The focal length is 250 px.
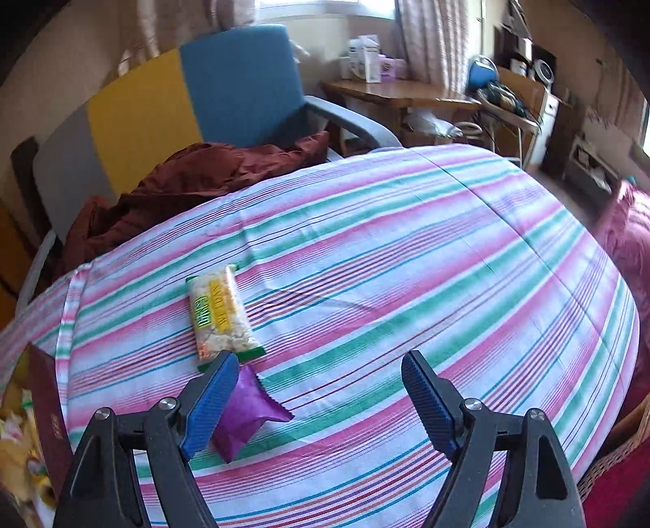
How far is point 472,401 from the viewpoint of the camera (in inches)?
2.69

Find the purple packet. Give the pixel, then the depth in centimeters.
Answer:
(248, 410), 15.2 centimeters

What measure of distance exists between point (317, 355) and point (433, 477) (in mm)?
139

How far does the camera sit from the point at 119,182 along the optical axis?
0.624 metres

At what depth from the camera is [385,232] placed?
10.90 inches

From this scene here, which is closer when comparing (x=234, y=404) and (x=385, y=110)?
(x=234, y=404)

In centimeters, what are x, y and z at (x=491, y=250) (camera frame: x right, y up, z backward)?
(20.8, 3.9, -24.8)

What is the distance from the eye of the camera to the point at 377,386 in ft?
0.589

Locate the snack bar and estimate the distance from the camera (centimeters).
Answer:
[219,315], 21.0 centimeters

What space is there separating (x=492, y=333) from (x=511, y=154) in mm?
1811

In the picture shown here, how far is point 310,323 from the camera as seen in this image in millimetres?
220

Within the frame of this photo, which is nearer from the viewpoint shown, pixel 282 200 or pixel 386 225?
pixel 386 225

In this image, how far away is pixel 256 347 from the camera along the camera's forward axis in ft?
0.654

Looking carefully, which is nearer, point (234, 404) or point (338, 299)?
point (234, 404)

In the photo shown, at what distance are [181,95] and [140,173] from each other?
30.5 centimetres

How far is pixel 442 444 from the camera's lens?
63mm

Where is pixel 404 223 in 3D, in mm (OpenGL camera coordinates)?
(102, 72, -283)

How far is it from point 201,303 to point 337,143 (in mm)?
1184

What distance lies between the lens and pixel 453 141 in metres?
0.777
